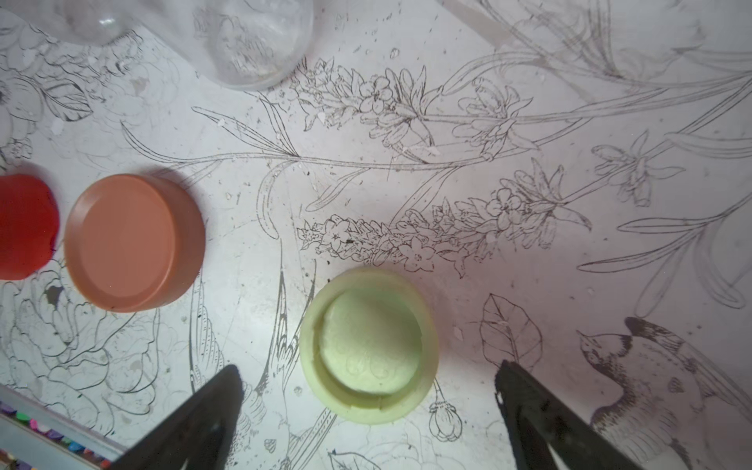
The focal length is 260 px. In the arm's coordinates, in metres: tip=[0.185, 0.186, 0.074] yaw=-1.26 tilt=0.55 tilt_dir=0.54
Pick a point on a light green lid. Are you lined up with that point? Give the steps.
Light green lid: pixel (368, 345)
Spot straight below the gripper: (384, 331)
Gap right in the picture ≈ -0.010 m
Gap up in the picture ≈ -0.008 m
Picture right, in the arm's axes = (cos(yaw), sin(yaw)) = (cos(-1.26), sin(-1.26)) = (0.306, -0.952)
Picture up, in the arm's axes = (-sin(yaw), cos(yaw)) = (0.952, 0.306)
Move = gap right × picture right + gap up × picture up = -0.010 × (0.306, -0.952) + (-0.008) × (0.952, 0.306) = (-0.011, 0.007) m
Target = tip + move = (0.185, 0.186) + (-0.011, 0.007) = (0.174, 0.193) m
Length of the move = √((-0.011)² + 0.007²) = 0.013 m
Lined up (within 0.02 m)? 0.013 < 0.02, so yes
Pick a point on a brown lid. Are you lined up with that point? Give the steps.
Brown lid: pixel (132, 241)
Spot straight below the gripper: (384, 331)
Gap right in the picture ≈ -0.155 m
Gap up in the picture ≈ 0.047 m
Picture right, in the arm's axes = (cos(yaw), sin(yaw)) = (cos(-1.26), sin(-1.26)) = (0.306, -0.952)
Picture up, in the arm's axes = (-sin(yaw), cos(yaw)) = (0.952, 0.306)
Move = gap right × picture right + gap up × picture up = -0.155 × (0.306, -0.952) + 0.047 × (0.952, 0.306) = (-0.003, 0.162) m
Target = tip + move = (0.185, 0.186) + (-0.003, 0.162) = (0.182, 0.348) m
Length of the move = √((-0.003)² + 0.162²) = 0.162 m
Lined up (within 0.02 m)? 0.162 ≥ 0.02, so no
